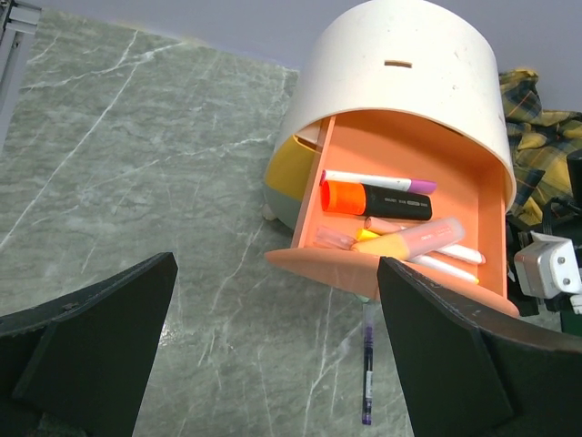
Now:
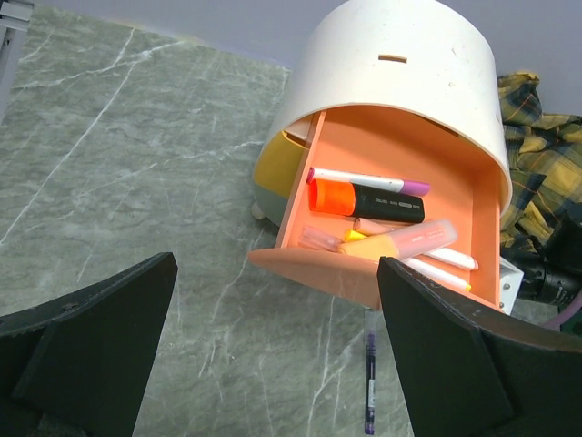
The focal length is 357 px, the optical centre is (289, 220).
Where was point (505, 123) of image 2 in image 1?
[506, 121]
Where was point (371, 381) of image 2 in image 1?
[368, 372]
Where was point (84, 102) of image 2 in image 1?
[88, 101]
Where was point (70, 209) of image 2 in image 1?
[75, 204]
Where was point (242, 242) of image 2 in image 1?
[241, 236]
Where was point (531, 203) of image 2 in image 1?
[530, 199]
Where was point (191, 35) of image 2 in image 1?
[192, 36]
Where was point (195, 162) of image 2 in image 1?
[196, 159]
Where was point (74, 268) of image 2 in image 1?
[78, 259]
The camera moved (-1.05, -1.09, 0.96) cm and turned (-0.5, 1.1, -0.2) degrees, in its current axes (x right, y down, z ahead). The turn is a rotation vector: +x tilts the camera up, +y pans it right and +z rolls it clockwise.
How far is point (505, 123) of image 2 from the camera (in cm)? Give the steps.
Same point in image 1: (506, 121)
Lens distortion: small
Without the rotation = (506, 121) rotated by (0.5, -1.1, 0.2) degrees = (498, 120)
Parallax in x = 498 − 505 = -7 px, too small to triangulate
Depth by eye ≈ 66.3 cm
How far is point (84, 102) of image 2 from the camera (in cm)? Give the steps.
Same point in image 1: (88, 101)
Lens distortion: small
Without the rotation = (88, 101) rotated by (0.5, -1.1, 0.2) degrees = (79, 95)
Parallax in y = 95 − 102 = -7 px, too small to triangulate
Depth by eye ≈ 42.1 cm
